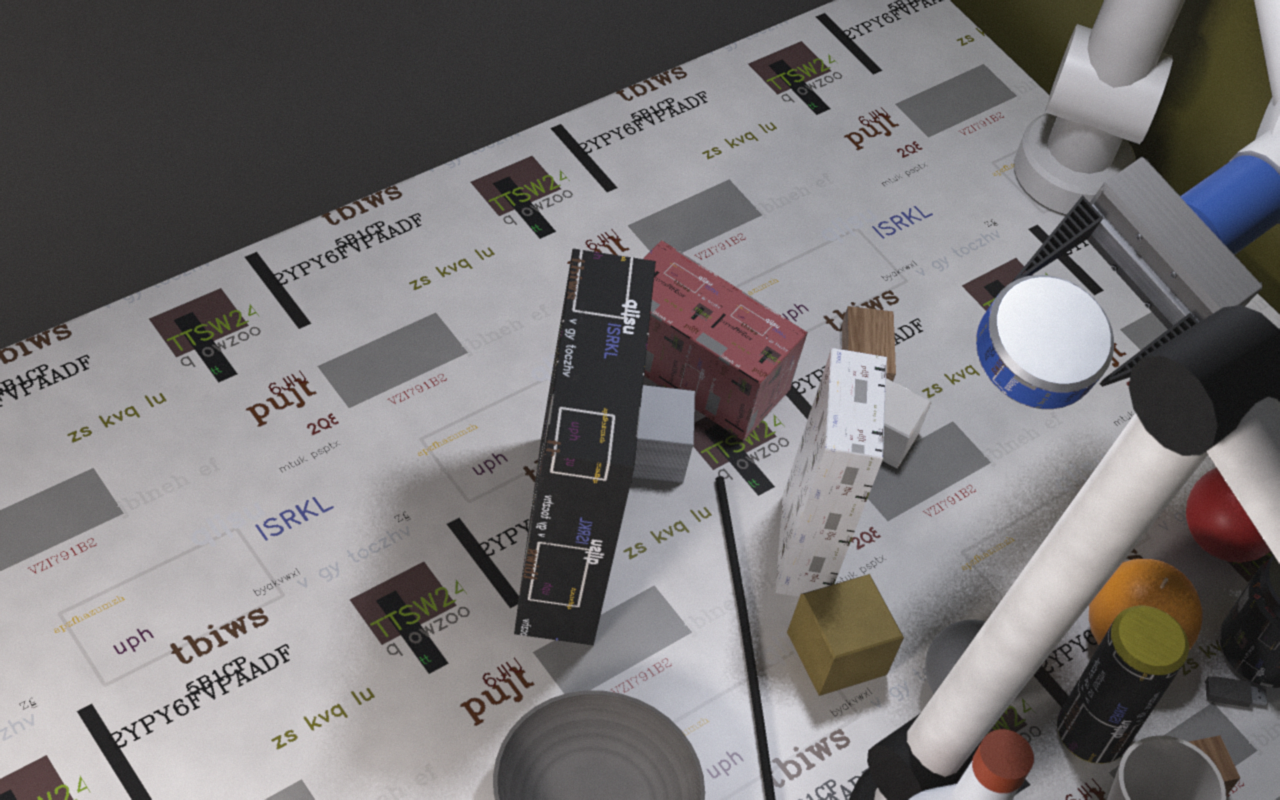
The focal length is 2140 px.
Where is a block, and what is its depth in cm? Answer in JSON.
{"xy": [664, 434], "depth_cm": 157.3}
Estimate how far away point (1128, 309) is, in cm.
177.9
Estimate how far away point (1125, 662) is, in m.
1.412
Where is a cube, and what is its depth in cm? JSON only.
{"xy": [844, 634], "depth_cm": 148.4}
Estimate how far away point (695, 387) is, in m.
1.636
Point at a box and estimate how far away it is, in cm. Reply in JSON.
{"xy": [586, 446], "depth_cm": 134.6}
